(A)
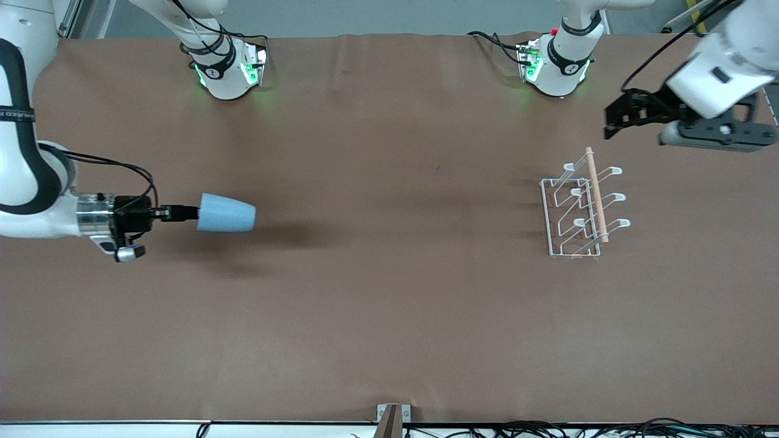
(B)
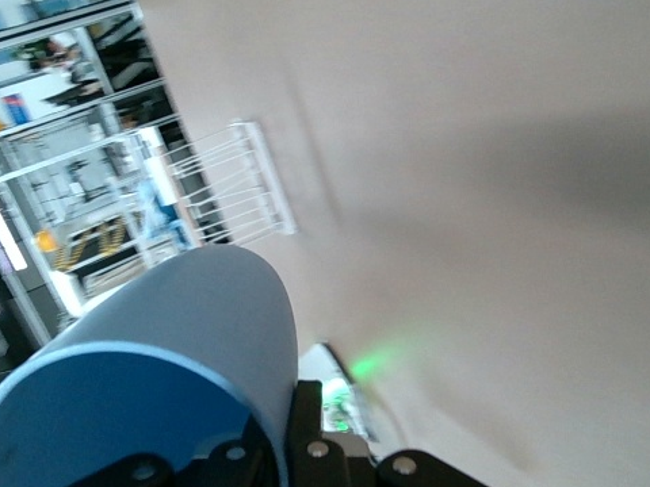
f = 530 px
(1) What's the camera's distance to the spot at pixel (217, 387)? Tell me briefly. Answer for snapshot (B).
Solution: I'd say 18.7 centimetres.
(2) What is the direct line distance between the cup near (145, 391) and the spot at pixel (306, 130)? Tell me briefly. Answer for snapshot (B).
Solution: About 63.0 centimetres apart.
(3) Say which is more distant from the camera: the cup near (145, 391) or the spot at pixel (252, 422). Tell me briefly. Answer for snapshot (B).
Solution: Farther: the cup near (145, 391)
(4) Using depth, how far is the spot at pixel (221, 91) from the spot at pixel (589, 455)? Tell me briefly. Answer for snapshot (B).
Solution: I'd say 93.2 centimetres.
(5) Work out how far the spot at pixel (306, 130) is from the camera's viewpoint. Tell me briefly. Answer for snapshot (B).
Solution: Approximately 77.1 centimetres.
